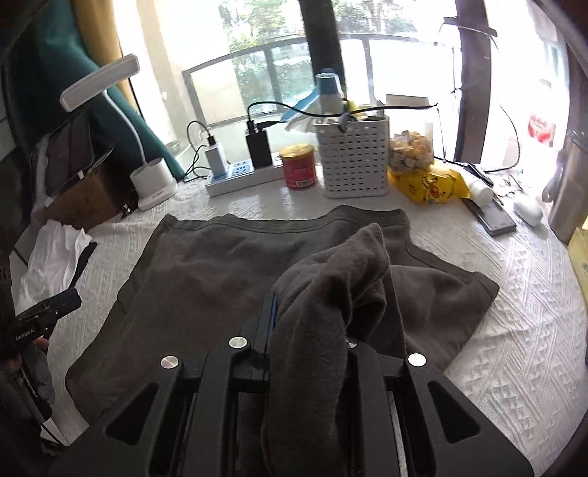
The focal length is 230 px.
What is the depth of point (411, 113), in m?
0.226
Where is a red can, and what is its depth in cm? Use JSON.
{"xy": [297, 158], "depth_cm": 32.5}
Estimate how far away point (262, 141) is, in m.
0.355
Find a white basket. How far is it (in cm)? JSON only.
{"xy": [354, 156], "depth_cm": 27.6}
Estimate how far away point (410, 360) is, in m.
0.064
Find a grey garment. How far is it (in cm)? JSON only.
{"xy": [201, 277], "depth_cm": 24.2}
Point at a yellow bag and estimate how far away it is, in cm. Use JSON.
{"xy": [437, 184], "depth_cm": 25.2}
